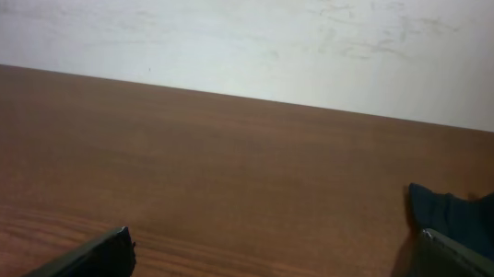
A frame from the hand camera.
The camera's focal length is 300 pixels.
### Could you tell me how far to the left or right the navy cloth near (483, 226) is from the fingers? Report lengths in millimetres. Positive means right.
240

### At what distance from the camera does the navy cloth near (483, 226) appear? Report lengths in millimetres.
339

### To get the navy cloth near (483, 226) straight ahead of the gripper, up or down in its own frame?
down

